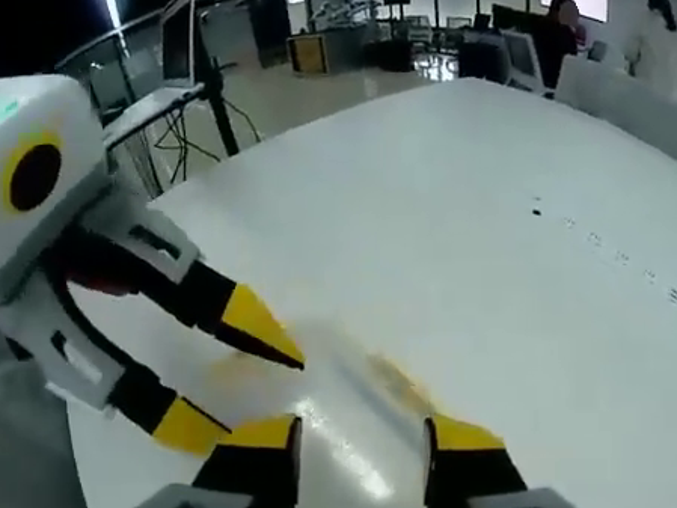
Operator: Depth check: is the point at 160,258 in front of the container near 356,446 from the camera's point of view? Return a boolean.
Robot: true
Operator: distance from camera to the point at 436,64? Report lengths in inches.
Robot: 151.4 in
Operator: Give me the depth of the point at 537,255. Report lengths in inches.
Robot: 11.3 in
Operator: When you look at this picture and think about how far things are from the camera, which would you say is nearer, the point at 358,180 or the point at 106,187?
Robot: the point at 106,187
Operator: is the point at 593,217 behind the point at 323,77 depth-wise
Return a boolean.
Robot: false
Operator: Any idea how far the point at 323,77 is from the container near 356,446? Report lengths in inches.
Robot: 185.0 in
